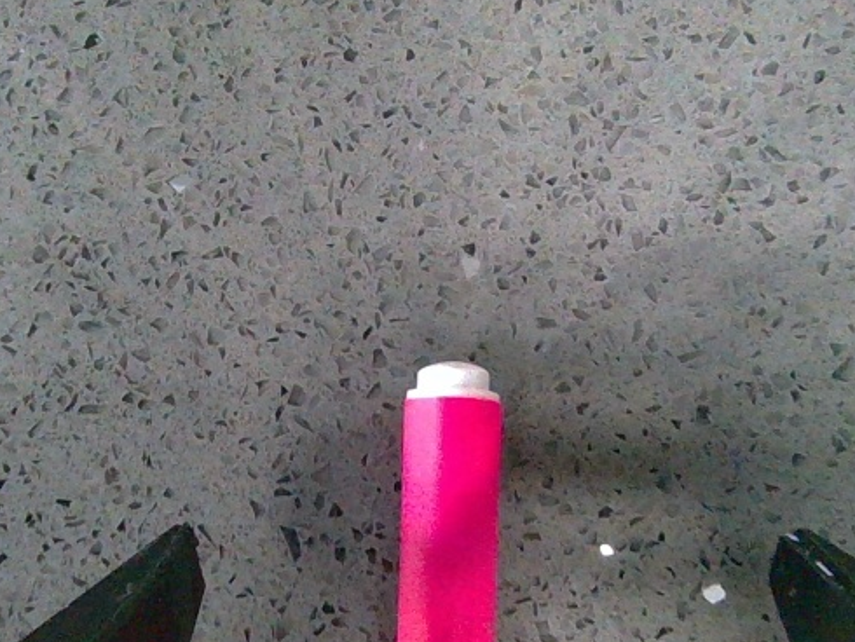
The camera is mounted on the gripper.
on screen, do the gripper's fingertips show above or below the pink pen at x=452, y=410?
below
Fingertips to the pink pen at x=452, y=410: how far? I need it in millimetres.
20 millimetres
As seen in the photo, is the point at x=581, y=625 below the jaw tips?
yes
